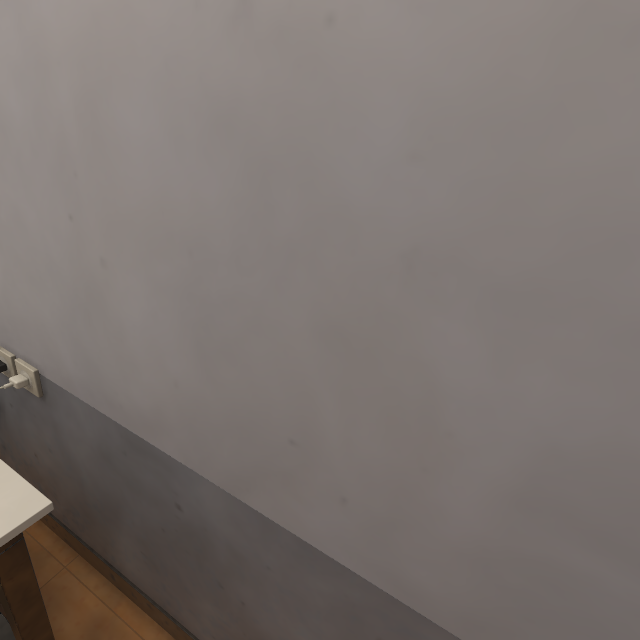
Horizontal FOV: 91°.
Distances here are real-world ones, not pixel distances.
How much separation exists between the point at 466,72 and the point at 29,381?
1.090 m

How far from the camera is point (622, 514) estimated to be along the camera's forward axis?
321mm

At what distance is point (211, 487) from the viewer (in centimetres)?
62.0

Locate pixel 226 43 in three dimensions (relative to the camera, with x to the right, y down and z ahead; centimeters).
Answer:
(-10.4, -30.8, 34.9)

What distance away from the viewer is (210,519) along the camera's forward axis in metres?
0.657

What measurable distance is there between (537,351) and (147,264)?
0.548 m

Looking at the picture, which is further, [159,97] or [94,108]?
[94,108]

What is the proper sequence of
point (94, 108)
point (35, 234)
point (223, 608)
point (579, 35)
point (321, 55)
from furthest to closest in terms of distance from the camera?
point (223, 608) > point (35, 234) > point (94, 108) > point (321, 55) > point (579, 35)

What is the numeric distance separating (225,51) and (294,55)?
90mm

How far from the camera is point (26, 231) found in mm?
629

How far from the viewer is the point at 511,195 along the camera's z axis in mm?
282

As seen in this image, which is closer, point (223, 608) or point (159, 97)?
point (159, 97)

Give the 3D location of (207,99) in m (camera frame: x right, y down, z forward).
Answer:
(-0.136, -0.267, 0.379)

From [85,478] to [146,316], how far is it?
64.7 cm

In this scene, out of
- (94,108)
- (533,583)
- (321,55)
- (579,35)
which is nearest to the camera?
(579,35)

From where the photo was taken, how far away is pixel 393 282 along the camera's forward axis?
35.0 centimetres

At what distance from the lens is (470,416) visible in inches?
14.09

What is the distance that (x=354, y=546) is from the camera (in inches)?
19.69

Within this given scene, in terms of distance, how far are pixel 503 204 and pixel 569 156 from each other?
0.055m

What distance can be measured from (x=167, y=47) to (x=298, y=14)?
181 mm

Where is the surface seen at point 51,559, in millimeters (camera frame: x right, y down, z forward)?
(-889, 793, 1037)

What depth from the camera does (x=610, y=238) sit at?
26.2cm

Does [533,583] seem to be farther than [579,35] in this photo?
Yes
